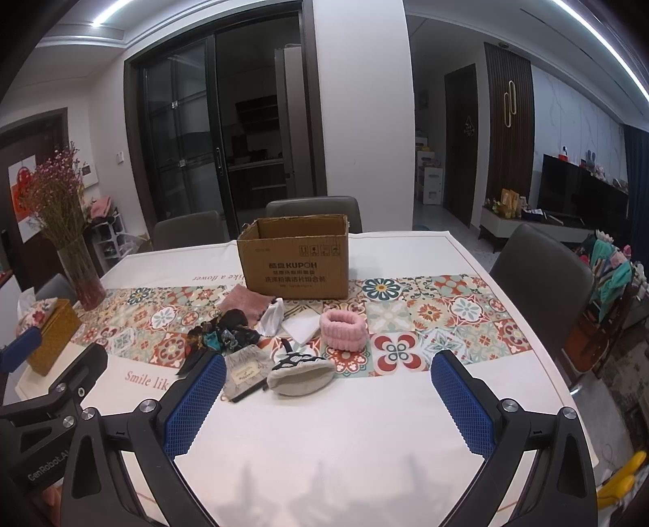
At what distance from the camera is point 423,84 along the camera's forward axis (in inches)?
111.75

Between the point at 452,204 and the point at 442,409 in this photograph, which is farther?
the point at 452,204

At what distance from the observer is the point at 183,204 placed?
1.748m

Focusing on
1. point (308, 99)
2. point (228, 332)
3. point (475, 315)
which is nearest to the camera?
point (228, 332)

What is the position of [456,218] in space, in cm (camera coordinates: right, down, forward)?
(177.8, -84.2, 307.6)

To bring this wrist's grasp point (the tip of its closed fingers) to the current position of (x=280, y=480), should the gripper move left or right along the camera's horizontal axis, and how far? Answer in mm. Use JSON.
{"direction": "left", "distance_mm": 63}

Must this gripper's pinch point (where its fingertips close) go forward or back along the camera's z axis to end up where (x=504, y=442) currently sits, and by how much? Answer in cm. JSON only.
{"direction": "back", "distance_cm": 8.2}

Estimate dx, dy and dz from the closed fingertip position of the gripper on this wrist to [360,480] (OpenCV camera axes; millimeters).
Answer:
(39, 219, 111)

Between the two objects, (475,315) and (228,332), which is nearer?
(228,332)

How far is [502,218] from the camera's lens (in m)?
1.977

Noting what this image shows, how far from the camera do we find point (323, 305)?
0.546 meters

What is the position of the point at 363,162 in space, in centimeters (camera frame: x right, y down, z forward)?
(22.6, -75.5, 147.9)

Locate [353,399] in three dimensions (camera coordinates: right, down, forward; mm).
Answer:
(38, 183, 348)

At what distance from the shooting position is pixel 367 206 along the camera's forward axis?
1645 mm

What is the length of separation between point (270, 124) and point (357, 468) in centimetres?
401.3

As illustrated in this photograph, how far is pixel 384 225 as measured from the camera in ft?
5.613

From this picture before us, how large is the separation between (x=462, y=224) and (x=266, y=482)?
11.034 feet

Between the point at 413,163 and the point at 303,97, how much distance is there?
0.876 metres

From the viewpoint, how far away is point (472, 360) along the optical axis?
37.9 centimetres

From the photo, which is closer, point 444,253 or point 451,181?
point 444,253

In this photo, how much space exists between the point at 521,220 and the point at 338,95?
82.42 inches

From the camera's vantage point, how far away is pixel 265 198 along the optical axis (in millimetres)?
3515

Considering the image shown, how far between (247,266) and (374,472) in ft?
1.500

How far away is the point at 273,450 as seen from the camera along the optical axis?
0.280 m

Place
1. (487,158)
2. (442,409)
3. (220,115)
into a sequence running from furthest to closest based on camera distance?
(487,158) > (220,115) > (442,409)

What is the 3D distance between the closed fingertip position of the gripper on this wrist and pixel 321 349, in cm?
32.4

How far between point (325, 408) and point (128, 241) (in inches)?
87.50
